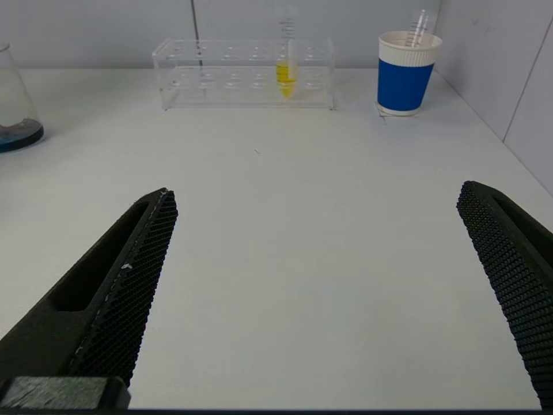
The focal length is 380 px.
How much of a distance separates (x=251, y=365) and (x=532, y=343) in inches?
6.86

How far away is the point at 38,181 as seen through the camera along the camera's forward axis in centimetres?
39.1

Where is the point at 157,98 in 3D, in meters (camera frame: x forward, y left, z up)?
(0.559, 0.174, 0.160)

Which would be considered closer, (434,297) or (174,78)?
(434,297)

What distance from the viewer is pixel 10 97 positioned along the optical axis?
0.42 m

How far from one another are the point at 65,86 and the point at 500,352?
668 millimetres

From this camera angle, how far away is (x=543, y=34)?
36.5cm

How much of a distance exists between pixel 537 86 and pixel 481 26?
164 millimetres

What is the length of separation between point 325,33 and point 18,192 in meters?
0.51

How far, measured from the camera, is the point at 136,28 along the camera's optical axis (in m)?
0.64

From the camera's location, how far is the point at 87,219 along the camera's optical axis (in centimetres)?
34.1

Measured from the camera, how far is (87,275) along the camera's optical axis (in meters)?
0.09

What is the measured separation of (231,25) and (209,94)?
17.9cm

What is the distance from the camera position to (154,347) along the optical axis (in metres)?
0.24

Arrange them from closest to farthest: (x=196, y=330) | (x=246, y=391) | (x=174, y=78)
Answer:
1. (x=246, y=391)
2. (x=196, y=330)
3. (x=174, y=78)

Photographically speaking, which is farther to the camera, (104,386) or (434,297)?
(434,297)

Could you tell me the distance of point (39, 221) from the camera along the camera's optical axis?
1.117 feet

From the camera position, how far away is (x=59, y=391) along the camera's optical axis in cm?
6.1

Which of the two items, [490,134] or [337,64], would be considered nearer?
[490,134]

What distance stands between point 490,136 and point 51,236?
0.49 m

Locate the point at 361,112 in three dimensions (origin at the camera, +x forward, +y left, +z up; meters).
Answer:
(0.512, -0.117, 0.131)

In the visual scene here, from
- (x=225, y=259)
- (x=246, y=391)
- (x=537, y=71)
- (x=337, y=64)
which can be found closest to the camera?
(x=246, y=391)

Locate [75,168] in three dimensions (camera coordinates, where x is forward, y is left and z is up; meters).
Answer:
(0.411, 0.217, 0.042)
